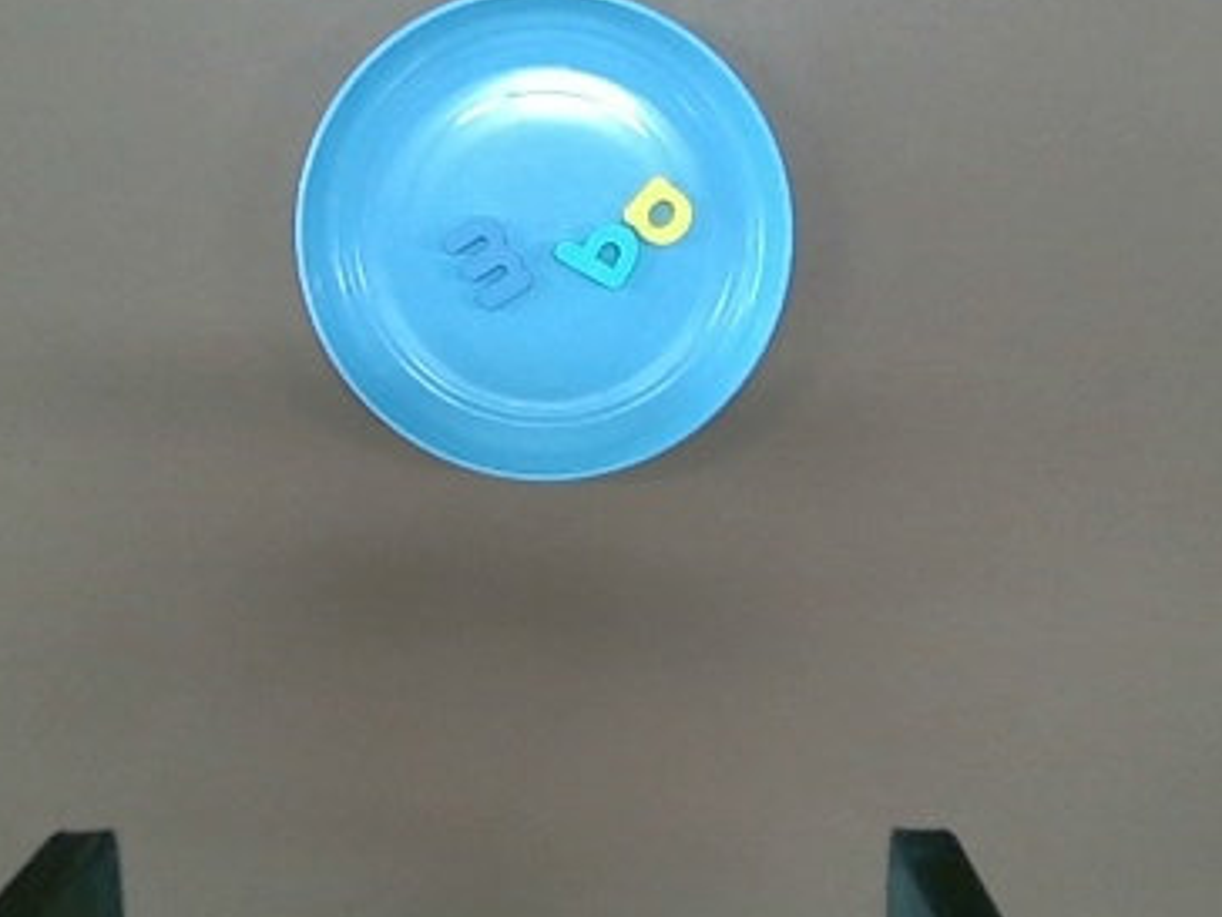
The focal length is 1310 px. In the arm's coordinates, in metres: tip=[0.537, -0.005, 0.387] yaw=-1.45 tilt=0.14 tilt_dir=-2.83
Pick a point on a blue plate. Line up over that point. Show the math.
Blue plate: pixel (548, 186)
Where the gripper would land: (540, 309)
Offset right in the picture ≈ 0.004 m
Offset up in the picture ≈ 0.051 m
Picture right, in the arm's axes = (cos(yaw), sin(yaw)) = (cos(-1.45), sin(-1.45)) = (0.121, -0.993)
Picture up, in the arm's axes = (-sin(yaw), cos(yaw)) = (0.993, 0.121)
Move = offset right * picture right + offset up * picture up = 0.004 * (0.121, -0.993) + 0.051 * (0.993, 0.121) = (0.051, 0.002) m
Goal = tip + move = (0.537, -0.005) + (0.051, 0.002) = (0.588, -0.003) m
Length of the move = sqrt(0.051^2 + 0.002^2) = 0.051 m
Lined up before moving (within 0.02 m)? 0.051 >= 0.02, so no
